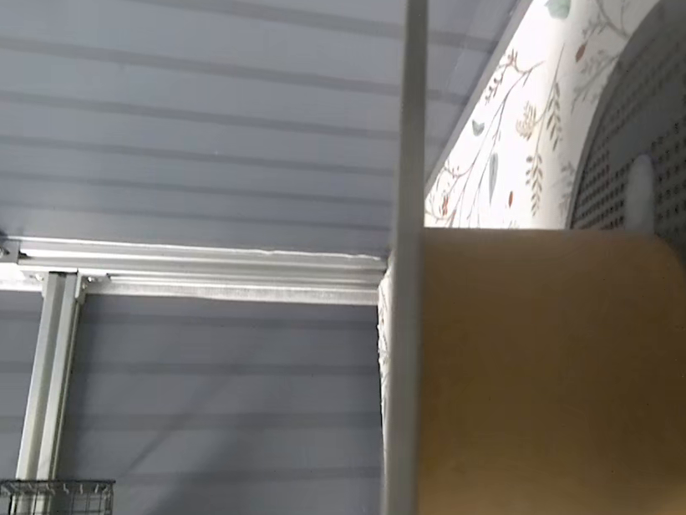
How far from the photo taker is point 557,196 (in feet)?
0.891

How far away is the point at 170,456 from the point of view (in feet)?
2.104

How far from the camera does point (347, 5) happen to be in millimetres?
385

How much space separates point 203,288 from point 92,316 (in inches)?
5.02

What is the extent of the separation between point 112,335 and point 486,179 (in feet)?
1.640

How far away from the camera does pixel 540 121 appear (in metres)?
0.294

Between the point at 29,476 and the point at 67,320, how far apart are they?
0.522 ft

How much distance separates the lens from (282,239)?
68.8cm

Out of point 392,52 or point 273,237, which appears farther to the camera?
point 273,237

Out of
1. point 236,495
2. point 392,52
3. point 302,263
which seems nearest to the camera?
point 392,52

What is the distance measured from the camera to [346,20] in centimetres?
39.4

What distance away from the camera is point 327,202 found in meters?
0.614

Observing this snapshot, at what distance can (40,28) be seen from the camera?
40.7 centimetres

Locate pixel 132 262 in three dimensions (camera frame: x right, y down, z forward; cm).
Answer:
(-24.5, 0.9, 69.7)

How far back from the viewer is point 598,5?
0.247 meters

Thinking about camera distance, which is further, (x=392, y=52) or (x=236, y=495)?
(x=236, y=495)

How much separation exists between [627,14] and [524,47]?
98 mm

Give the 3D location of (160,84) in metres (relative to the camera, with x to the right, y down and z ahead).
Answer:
(-0.135, -0.120, 0.454)

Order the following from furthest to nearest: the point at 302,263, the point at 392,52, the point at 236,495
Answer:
the point at 302,263
the point at 236,495
the point at 392,52

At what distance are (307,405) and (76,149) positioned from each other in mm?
356

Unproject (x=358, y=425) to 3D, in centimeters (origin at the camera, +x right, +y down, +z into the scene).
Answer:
(2.1, 19.6, 68.3)

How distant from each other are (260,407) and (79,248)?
26.8cm

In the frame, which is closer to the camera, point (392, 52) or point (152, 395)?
point (392, 52)
